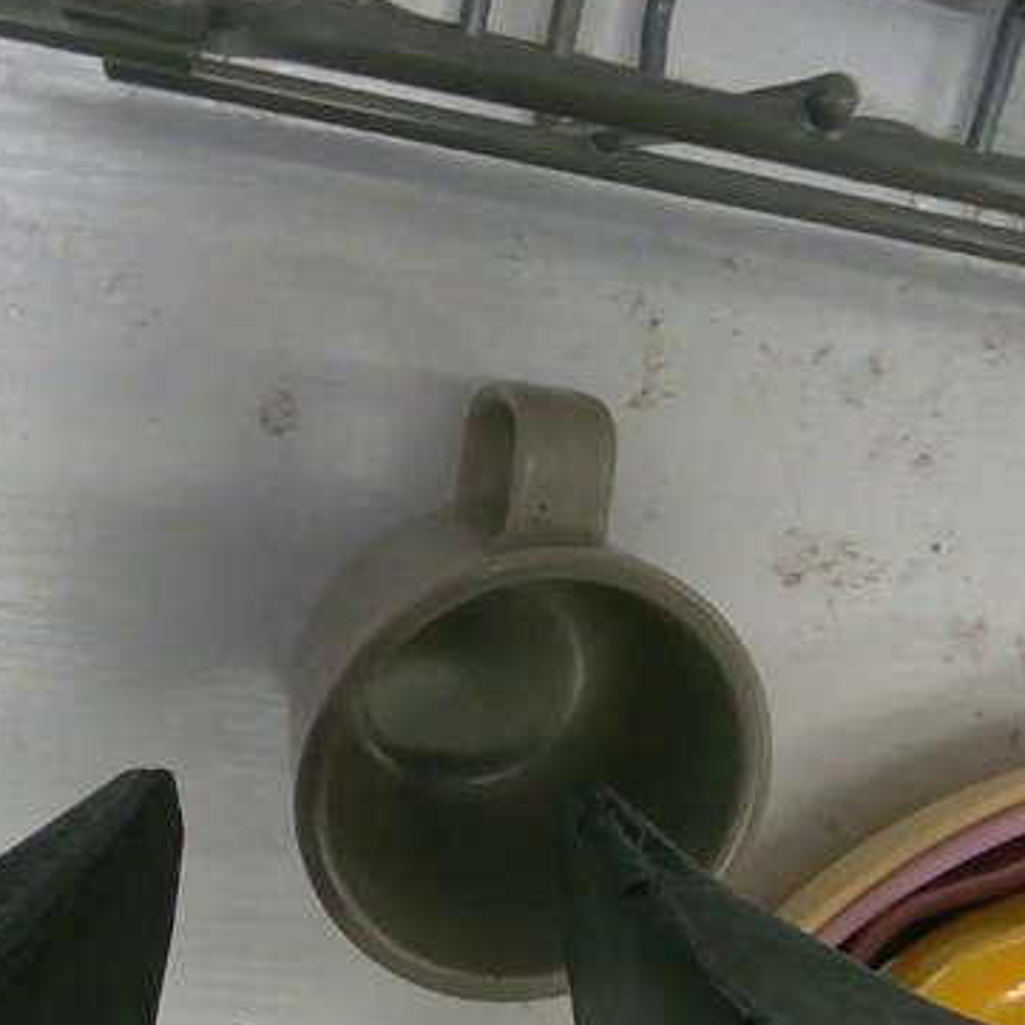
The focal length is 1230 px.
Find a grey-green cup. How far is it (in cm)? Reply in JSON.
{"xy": [529, 785], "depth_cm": 20.9}
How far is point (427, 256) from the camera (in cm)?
19.2
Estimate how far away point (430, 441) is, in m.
0.202
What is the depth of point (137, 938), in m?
0.125
